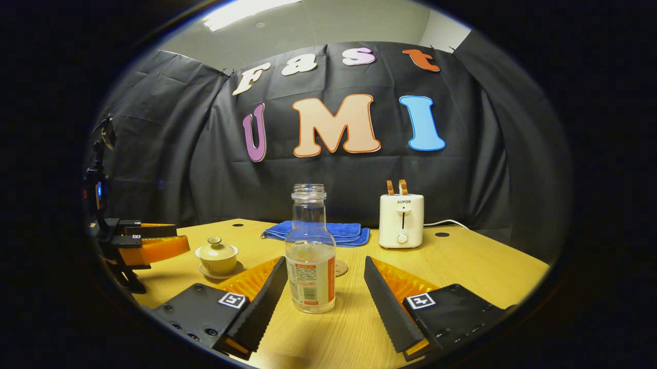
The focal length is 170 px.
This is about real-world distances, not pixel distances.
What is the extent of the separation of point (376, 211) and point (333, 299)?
0.486 m

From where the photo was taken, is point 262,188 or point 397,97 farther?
point 262,188

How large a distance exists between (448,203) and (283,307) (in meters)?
0.658

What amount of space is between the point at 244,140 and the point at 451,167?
103.4 centimetres

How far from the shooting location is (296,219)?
17.4 cm

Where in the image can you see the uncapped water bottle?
[310, 251]

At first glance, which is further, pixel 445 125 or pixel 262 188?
pixel 262 188

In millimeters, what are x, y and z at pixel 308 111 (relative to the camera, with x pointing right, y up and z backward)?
(-97, 403, -675)

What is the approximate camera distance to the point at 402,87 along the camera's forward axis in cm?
55.1

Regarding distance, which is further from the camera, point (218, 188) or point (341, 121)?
point (218, 188)

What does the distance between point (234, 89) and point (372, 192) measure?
1.310 m

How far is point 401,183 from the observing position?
18.15 inches

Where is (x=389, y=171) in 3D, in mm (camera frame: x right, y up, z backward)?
(229, 75, -591)

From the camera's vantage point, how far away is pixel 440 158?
0.522 m

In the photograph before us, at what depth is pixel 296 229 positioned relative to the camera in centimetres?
17.2

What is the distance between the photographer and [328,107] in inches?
25.63

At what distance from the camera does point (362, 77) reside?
23.76 inches

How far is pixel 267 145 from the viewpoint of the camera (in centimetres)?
75.7
